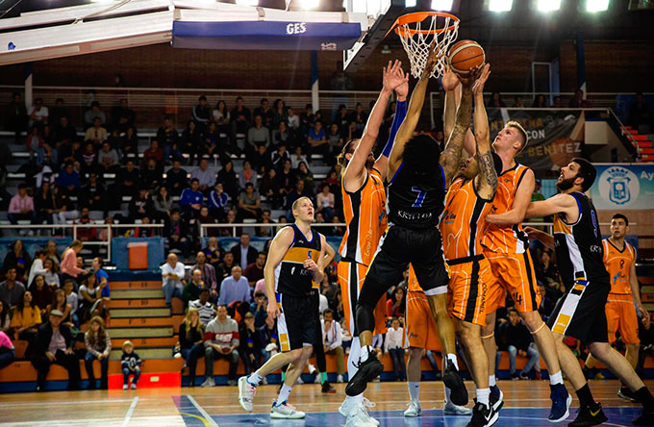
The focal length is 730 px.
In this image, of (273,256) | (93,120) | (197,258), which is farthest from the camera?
(93,120)

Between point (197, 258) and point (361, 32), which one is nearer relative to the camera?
point (361, 32)

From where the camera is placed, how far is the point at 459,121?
6539 mm

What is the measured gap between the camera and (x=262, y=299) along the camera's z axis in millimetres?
14078

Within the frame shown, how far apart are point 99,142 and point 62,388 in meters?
8.90

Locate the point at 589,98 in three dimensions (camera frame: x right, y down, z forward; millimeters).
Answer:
(9309, -4082, 25828)

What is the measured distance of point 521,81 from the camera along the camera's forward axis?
86.6ft

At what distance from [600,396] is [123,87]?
19.0 meters

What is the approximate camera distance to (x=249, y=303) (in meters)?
14.7

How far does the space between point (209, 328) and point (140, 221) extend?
471cm

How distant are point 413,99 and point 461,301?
1.77 metres

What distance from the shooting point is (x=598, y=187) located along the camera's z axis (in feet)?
64.6

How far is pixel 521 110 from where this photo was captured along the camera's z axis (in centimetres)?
2114

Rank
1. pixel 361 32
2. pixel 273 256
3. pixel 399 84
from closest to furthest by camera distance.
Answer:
pixel 399 84, pixel 273 256, pixel 361 32

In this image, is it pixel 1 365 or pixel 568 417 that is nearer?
pixel 568 417

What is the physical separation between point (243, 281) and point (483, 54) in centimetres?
914

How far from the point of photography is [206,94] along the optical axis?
23828mm

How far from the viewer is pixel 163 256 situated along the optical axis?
55.1ft

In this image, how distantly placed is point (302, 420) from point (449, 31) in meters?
5.06

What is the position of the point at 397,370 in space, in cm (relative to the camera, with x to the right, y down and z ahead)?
(136, 303, 1403)

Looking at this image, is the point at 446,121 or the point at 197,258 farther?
the point at 197,258

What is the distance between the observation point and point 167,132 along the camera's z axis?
68.0ft

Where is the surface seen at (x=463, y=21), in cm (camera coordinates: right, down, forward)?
(444, -626, 2373)
